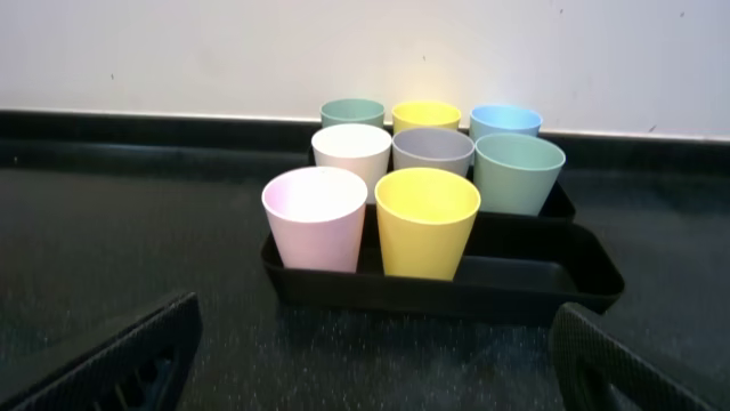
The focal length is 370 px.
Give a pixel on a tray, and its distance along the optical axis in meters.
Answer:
[536, 280], 0.344 meters

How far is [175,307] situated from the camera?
92 millimetres

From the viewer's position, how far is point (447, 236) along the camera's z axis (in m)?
0.277

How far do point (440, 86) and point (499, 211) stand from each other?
0.242 m

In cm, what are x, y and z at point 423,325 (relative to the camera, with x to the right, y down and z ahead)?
(5.3, 9.7, 29.9)

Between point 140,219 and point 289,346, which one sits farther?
point 140,219

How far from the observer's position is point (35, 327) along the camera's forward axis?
0.298 metres

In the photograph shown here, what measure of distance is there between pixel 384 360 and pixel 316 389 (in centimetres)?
5.4

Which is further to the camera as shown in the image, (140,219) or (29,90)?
(29,90)

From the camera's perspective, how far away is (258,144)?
579 millimetres

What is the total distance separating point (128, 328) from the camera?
0.079 metres

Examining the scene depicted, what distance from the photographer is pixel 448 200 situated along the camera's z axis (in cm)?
32.9

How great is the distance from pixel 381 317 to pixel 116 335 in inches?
9.80

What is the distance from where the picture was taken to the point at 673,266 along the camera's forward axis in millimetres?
358

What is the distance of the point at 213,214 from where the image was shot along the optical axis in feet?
1.432

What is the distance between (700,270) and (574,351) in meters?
0.393

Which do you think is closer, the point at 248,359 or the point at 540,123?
the point at 248,359

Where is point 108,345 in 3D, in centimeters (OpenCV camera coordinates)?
(-5.0, 2.8, 7.3)
